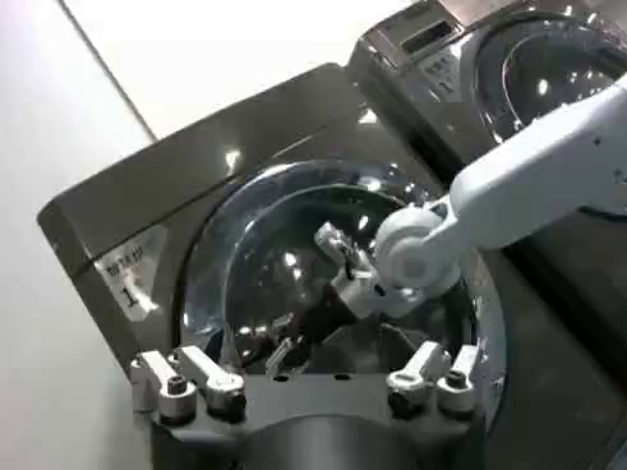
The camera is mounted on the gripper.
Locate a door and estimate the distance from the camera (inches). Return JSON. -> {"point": [262, 270], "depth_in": 27}
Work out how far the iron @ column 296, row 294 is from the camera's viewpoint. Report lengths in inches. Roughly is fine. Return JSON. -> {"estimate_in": null}
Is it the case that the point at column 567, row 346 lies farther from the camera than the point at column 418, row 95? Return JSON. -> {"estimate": false}
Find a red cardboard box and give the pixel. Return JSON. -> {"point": null}
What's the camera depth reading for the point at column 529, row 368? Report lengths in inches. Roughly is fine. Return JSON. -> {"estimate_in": 29}
